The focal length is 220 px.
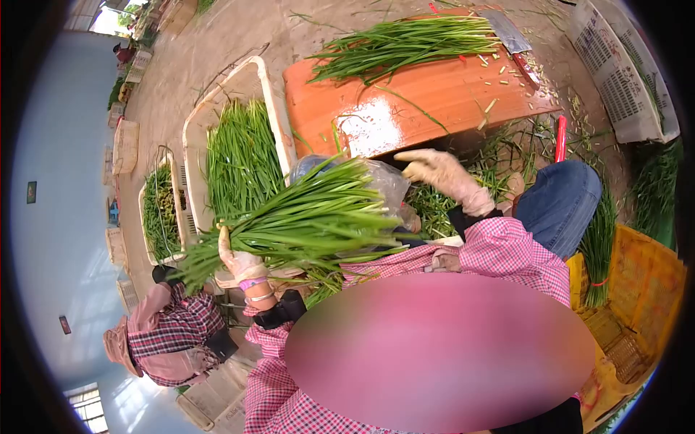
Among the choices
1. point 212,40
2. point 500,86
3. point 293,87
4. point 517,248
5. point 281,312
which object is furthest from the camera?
point 212,40

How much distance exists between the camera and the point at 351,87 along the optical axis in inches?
21.00

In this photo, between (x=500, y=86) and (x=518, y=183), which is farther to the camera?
(x=518, y=183)

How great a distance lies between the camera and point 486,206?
0.316 meters

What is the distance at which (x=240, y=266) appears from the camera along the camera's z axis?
340mm

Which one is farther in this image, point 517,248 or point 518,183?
point 518,183

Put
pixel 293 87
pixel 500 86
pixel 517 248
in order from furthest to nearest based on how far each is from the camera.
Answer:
pixel 293 87
pixel 500 86
pixel 517 248

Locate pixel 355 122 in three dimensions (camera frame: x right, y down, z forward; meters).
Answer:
(0.006, -0.220, 0.534)

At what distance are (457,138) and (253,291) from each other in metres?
0.704

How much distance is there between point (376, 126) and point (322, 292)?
1.826ft

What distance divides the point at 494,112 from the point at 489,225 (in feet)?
1.009

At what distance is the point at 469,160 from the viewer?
0.668 m

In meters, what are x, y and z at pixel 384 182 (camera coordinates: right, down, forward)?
(0.070, -0.060, 0.501)

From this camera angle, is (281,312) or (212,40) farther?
(212,40)

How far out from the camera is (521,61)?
1.183 ft

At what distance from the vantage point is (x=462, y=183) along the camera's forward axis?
335mm

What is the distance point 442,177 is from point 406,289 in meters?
0.190

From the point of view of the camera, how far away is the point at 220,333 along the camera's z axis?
2.581 ft

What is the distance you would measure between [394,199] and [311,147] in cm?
26.9

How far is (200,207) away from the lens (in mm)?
696

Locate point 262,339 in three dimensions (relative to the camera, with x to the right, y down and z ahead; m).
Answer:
(-0.149, 0.213, 0.301)

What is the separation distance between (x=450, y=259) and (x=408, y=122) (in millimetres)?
322

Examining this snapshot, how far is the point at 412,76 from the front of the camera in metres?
0.481
